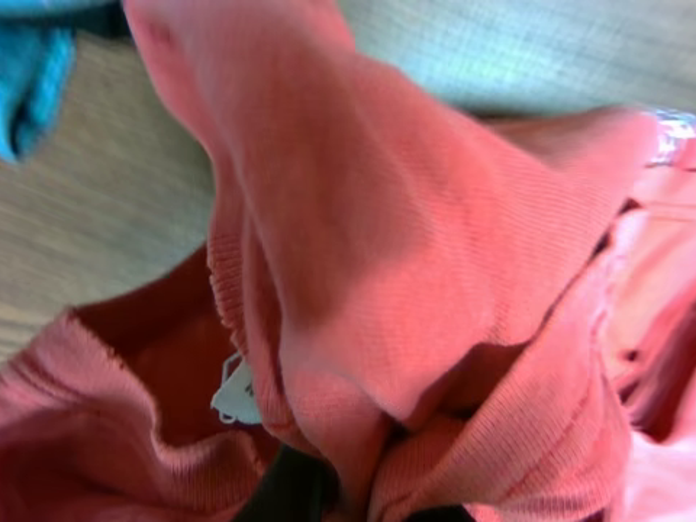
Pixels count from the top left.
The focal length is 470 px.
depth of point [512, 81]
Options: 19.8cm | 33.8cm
19.8cm
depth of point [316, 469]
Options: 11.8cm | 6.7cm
6.7cm
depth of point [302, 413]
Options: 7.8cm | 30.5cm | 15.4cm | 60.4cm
7.8cm
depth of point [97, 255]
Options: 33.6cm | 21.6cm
21.6cm
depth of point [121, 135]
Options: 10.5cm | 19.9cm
19.9cm
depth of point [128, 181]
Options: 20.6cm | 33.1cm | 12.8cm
20.6cm
